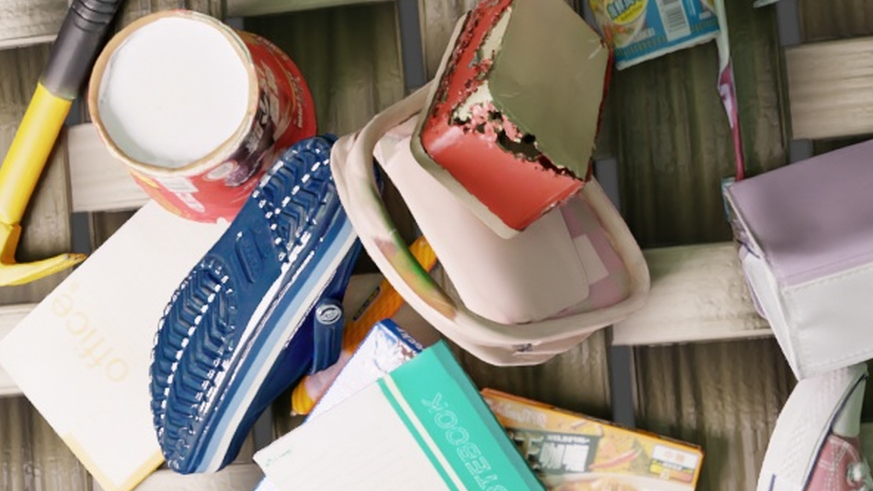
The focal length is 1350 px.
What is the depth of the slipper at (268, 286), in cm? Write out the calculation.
Edges: (332, 138), (173, 471)
Physical span across the line of sight ≈ 24.2 cm
Span in pixels = √((332 − 173)² + (471 − 138)²) = 369 px
Depth = focal length × physical span / span in pixels = 1350 × 24.2 / 369 = 88.5 cm
